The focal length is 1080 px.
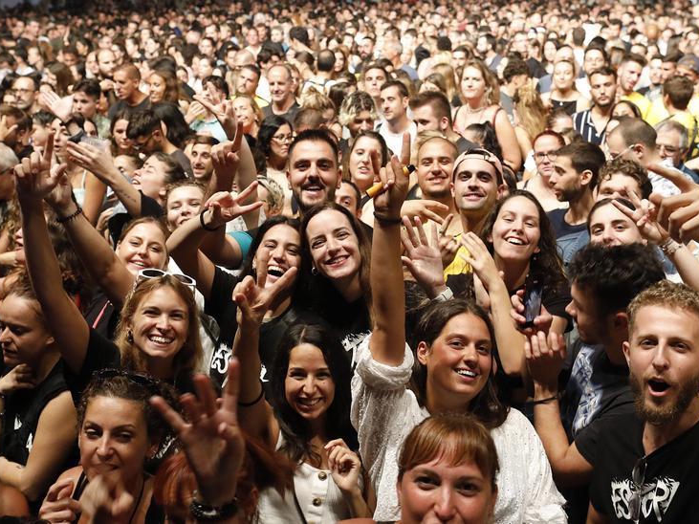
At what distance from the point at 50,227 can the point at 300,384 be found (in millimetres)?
1833

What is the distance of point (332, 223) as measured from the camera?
4.12 m

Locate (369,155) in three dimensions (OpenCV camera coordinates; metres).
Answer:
(0.11, -0.59, 6.00)

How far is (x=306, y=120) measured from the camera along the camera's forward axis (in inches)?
281

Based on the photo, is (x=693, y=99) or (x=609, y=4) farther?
(x=609, y=4)

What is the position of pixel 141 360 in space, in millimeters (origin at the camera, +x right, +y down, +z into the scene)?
(-712, 335, 3692)

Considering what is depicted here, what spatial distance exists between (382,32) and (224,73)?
5113 millimetres

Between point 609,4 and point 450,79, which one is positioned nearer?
point 450,79

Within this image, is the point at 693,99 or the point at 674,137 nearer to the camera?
the point at 674,137

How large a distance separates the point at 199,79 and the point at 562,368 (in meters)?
9.80

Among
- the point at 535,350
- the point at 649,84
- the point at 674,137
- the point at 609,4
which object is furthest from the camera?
the point at 609,4

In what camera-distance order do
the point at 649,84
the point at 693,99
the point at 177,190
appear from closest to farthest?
the point at 177,190
the point at 693,99
the point at 649,84

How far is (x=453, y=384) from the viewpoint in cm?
333

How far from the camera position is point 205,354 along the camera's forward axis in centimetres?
399

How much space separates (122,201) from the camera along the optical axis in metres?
5.12

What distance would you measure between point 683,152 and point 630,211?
4.23m

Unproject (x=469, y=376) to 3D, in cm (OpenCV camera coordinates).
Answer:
(37, 36, 334)

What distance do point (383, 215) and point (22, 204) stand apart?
46.8 inches

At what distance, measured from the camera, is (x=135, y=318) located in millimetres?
3700

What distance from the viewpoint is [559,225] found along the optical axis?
5.56 m

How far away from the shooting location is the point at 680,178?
103 inches

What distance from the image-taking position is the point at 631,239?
4.41 metres

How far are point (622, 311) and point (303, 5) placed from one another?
73.1 ft
